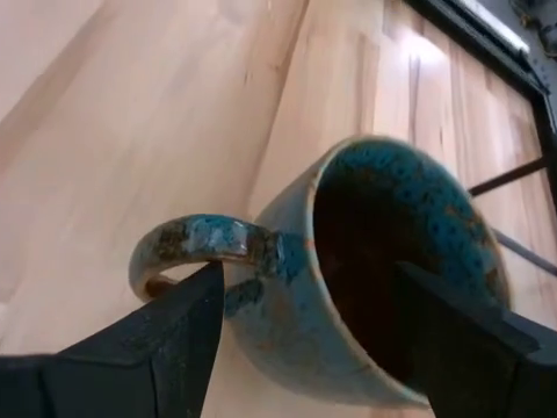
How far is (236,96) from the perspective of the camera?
0.275 metres

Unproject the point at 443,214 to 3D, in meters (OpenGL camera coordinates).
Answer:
(0.073, -0.002, -0.166)

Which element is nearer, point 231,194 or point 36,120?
point 36,120

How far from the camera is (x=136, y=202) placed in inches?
8.16

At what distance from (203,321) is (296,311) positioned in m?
0.038

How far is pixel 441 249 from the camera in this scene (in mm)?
169

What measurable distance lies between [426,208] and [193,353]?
12.9 cm

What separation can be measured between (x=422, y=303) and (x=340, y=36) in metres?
0.350

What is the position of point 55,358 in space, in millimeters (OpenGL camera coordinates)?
(-23, -15, -38)

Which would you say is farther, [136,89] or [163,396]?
[136,89]

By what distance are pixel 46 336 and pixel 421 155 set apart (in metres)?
0.179

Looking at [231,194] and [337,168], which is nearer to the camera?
[337,168]

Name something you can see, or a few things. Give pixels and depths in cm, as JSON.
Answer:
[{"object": "handle", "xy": [193, 243], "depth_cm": 10.6}]

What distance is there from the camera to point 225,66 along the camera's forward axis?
28.2 cm

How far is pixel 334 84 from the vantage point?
34.2 centimetres

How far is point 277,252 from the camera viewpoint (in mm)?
118

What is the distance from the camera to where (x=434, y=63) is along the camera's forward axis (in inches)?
18.20

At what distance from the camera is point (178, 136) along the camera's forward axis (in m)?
0.238
